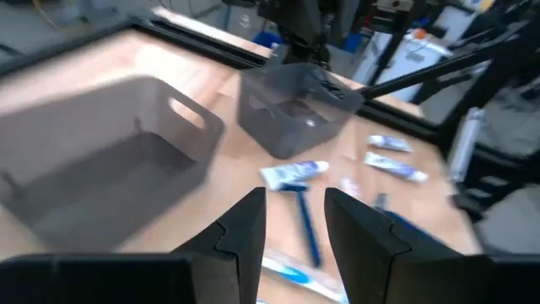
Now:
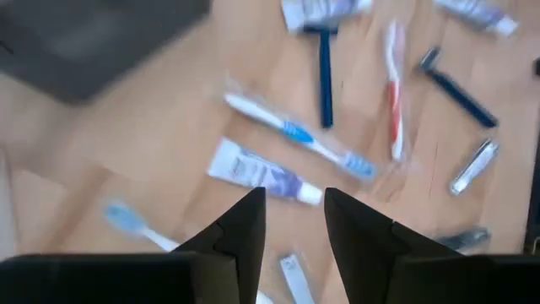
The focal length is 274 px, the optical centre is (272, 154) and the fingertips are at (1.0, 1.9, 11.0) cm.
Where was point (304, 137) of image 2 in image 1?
[301, 278]
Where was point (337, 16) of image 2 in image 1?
[306, 177]
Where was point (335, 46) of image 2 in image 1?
[309, 197]
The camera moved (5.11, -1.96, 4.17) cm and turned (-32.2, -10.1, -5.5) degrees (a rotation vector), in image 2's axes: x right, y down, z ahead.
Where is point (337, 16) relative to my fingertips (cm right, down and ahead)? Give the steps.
Match in image 1: (306, 177)
Lens distortion: small
With the camera's turn undone = (306, 177) rotated by (32.2, 10.1, 5.5) degrees = (371, 16)
Parallax in x = 371 - 337 = 34 px
Pixels from centre = 371 - 272 = 99 px
Depth = (focal length * move right - pixels from centre * move ahead) / parallax = (274 * 5.11 - 99 * 4.17) / 34 = (1400.14 - 412.83) / 34 = 987.31 / 34 = 29.0 cm
Right of the camera: about 7.0 cm
Down from the camera: about -14.7 cm
From the fingertips = (right, down, depth) - fingertips = (7.0, -14.7, 29.0) - (1.0, 1.9, 11.0) = (6.0, -16.6, 18.0) cm
Would the fingertips close on that exact spot? no
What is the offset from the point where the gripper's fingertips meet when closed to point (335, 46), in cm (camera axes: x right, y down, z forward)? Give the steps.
Match in image 1: (309, 197)
Lens distortion: small
With the camera's turn undone = (309, 197) rotated by (32.2, 10.1, 5.5) degrees = (369, 41)
Parallax in x = 369 - 335 = 34 px
Pixels from centre = 369 - 272 = 97 px
Depth = (focal length * move right - pixels from centre * move ahead) / parallax = (274 * 5.11 - 97 * 4.17) / 34 = (1400.14 - 404.49) / 34 = 995.65 / 34 = 29.3 cm
Right of the camera: about 6.8 cm
Down from the camera: about -11.7 cm
From the fingertips = (right, down, depth) - fingertips = (6.8, -11.7, 29.3) - (1.0, 1.9, 11.0) = (5.8, -13.6, 18.3) cm
Would the fingertips close on that exact spot? no
